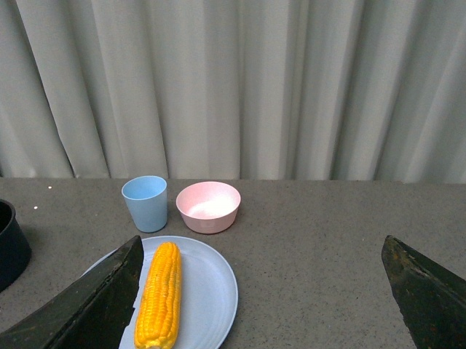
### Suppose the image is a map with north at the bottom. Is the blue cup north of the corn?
No.

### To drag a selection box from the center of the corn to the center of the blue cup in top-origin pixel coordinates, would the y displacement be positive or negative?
Negative.

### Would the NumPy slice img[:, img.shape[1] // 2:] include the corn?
No.

